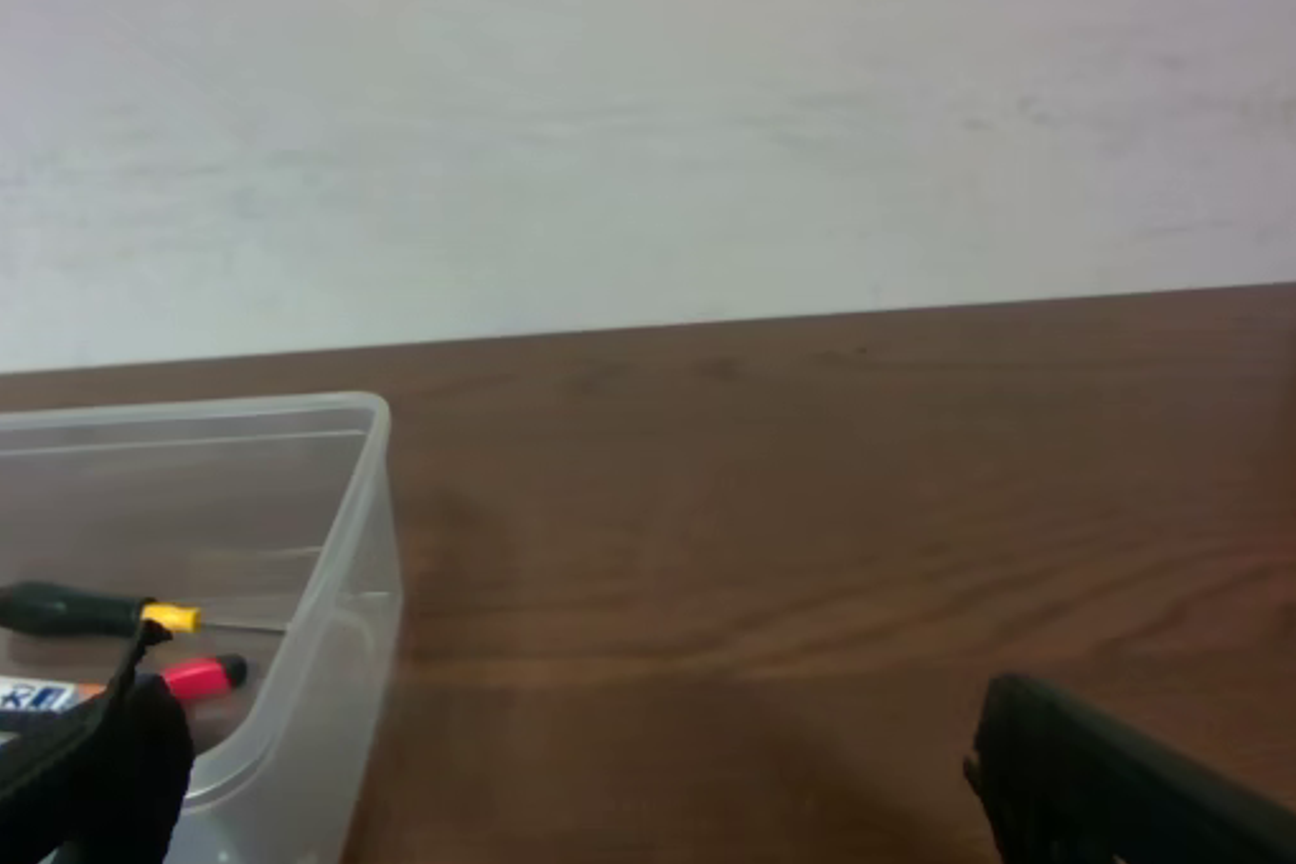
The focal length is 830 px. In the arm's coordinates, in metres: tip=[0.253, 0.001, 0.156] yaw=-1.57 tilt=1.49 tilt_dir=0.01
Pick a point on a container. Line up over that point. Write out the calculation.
Container: at (194, 504)
Where the gripper would land: below the image
Offset right in the image ≈ -0.175 m
Offset up in the image ≈ 0.224 m
Image right, in the arm's axes = (cos(yaw), sin(yaw)) = (cos(-1.57), sin(-1.57)) = (0.001, -1.000)
Image up, in the arm's axes = (-sin(yaw), cos(yaw)) = (1.000, 0.001)
Move = offset right × image right + offset up × image up = -0.175 × (0.001, -1.000) + 0.224 × (1.000, 0.001) = (0.224, 0.175) m
New position = tip + move = (0.253, 0.001) + (0.224, 0.175) = (0.477, 0.176) m
Distance to move = √(0.224² + 0.175²) = 0.284 m
Lined up before the move (within 0.02 m)? 0.284 ≥ 0.02, so no
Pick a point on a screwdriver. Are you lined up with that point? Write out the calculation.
Screwdriver: at (36, 608)
Where the gripper would land: below the image
Offset right in the image ≈ -0.252 m
Offset up in the image ≈ 0.207 m
Image right, in the arm's axes = (cos(yaw), sin(yaw)) = (cos(-1.57), sin(-1.57)) = (0.001, -1.000)
Image up, in the arm's axes = (-sin(yaw), cos(yaw)) = (1.000, 0.001)
Move = offset right × image right + offset up × image up = -0.252 × (0.001, -1.000) + 0.207 × (1.000, 0.001) = (0.207, 0.252) m
New position = tip + move = (0.253, 0.001) + (0.207, 0.252) = (0.460, 0.253) m
Distance to move = √(0.207² + 0.252²) = 0.326 m
Lined up (within 0.02 m)? 0.326 ≥ 0.02, so no
